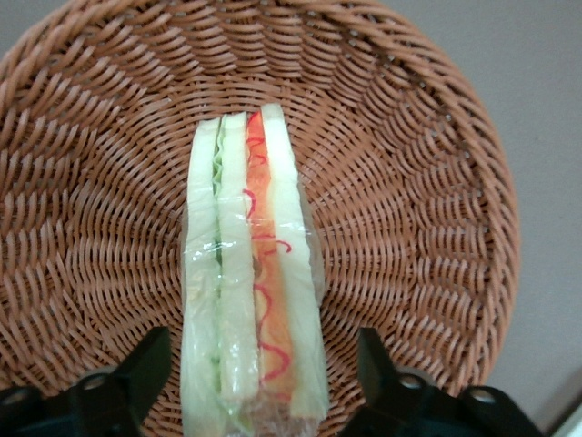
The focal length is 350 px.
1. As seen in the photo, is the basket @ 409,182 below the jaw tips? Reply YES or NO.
NO
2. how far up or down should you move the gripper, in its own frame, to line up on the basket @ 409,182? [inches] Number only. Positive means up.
2.7
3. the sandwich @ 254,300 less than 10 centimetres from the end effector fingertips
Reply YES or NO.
YES
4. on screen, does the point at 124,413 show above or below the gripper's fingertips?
below
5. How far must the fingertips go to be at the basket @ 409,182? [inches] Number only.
4.9
